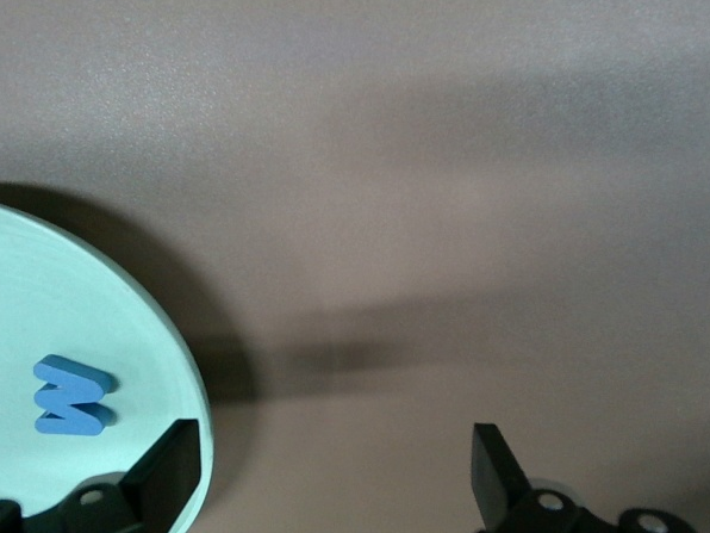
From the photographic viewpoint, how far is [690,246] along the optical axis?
19.1 centimetres

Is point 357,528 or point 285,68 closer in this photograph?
point 285,68

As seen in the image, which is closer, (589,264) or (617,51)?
(617,51)

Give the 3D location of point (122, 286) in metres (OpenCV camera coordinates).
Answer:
(-0.086, 0.007, 0.171)

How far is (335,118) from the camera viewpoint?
0.590 ft

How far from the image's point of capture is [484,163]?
0.183m

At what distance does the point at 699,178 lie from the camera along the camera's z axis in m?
0.182

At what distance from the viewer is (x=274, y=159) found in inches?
7.31

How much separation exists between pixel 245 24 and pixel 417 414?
183mm

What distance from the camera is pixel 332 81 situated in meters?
0.176

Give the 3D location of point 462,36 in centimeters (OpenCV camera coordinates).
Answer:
(4.0, -8.5, 16.9)

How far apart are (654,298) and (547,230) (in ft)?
0.197

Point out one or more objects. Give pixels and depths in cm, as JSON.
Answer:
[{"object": "mint plate", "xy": [63, 302], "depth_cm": 20.2}, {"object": "blue letter", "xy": [70, 396], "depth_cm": 20.9}]

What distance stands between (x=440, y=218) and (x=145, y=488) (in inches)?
5.44

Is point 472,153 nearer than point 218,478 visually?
Yes

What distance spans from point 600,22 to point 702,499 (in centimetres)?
23.9

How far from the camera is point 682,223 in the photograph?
0.617 ft

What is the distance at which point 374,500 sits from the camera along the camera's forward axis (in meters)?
0.240
